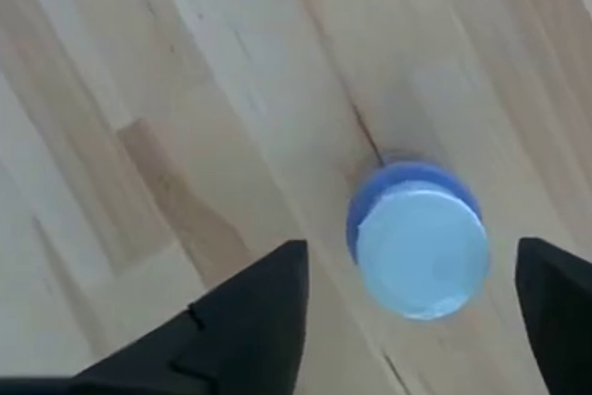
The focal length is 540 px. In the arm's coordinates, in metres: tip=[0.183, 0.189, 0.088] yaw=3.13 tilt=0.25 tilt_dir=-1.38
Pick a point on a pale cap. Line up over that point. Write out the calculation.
Pale cap: at (416, 249)
Where the gripper would land: (423, 263)
Gap right in the picture: about -0.001 m
Gap up in the picture: about 0.003 m
Picture right, in the arm's axes = (cos(yaw), sin(yaw)) = (cos(3.13), sin(3.13)) = (-1.000, 0.012)
Picture up, in the arm's axes = (-sin(yaw), cos(yaw)) = (-0.012, -1.000)
Move = gap right * picture right + gap up * picture up = -0.001 * (-1.000, 0.012) + 0.003 * (-0.012, -1.000) = (0.001, -0.003) m
Goal = tip + move = (0.183, 0.189) + (0.001, -0.003) = (0.184, 0.186) m
Distance to move = sqrt(0.001^2 + (-0.003)^2) = 0.003 m
Lined up to begin with (within 0.02 m)? 0.003 < 0.02, so yes
